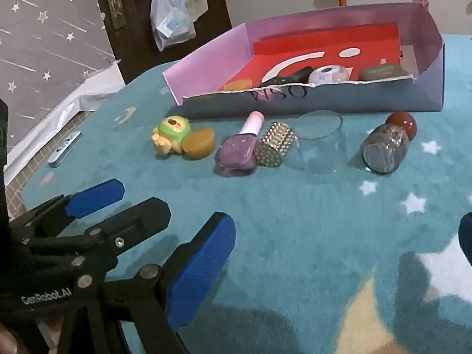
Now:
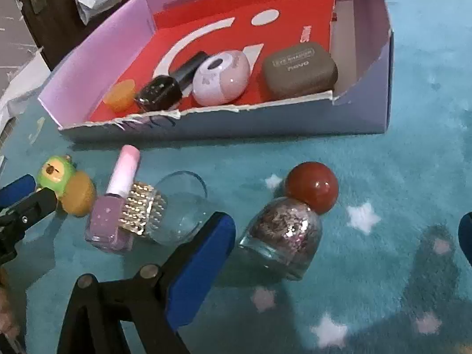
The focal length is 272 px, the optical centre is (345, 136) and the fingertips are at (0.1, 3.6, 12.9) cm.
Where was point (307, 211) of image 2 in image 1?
[402, 130]
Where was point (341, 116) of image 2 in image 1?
[415, 95]
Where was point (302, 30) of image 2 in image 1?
[380, 60]
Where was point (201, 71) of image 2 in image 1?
[316, 73]
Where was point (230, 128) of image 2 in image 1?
[341, 102]
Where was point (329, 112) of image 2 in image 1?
[408, 91]
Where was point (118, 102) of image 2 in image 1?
[240, 89]
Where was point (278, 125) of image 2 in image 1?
[375, 100]
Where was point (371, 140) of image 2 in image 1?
[432, 114]
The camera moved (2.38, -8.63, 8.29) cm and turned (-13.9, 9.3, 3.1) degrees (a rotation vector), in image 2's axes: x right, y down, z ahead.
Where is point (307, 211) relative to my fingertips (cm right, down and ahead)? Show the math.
Same point in image 1: (402, 130)
Lens distortion: small
Without the rotation = (402, 130) rotated by (13.9, -9.3, -3.1) degrees = (356, 61)
Disparity in y = 61 - 211 = -150 px
Pixels from centre = 61 - 136 = -75 px
Depth = (focal length * move down - pixels from centre * move ahead) / disparity = (272 * (-8.63) - (-75) * 8.29) / (-150) = (-2347.36 - (-621.75)) / (-150) = -1725.61 / (-150) = 11.5 cm
Right of the camera: about -1.7 cm
Down from the camera: about 3.3 cm
From the fingertips = (right, down, depth) - fingertips = (-1.7, 3.3, 11.5) - (0.1, 3.6, 12.9) = (-1.8, -0.3, -1.4) cm
Between the fingers? yes
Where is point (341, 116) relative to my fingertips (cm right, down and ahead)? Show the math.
Same point in image 1: (415, 95)
Lens distortion: small
Without the rotation = (415, 95) rotated by (13.9, -9.3, -3.1) degrees = (368, 23)
Disparity in y = 23 - 116 = -93 px
Pixels from centre = 23 - 136 = -113 px
Depth = (focal length * move down - pixels from centre * move ahead) / disparity = (272 * (-8.63) - (-113) * 8.29) / (-93) = (-2347.36 - (-936.77)) / (-93) = -1410.59 / (-93) = 15.2 cm
Right of the camera = (x - centre x) * depth / focal length = (341 - 345) * 15.2 / 272 = -0.2 cm
Down from the camera = (y - centre y) * depth / focal length = (116 - 136) * 15.2 / 272 = -1.1 cm
From the fingertips = (right, down, depth) - fingertips = (-0.2, -1.1, 15.2) - (0.1, 3.6, 12.9) = (-0.3, -4.7, 2.3) cm
Between the fingers? no
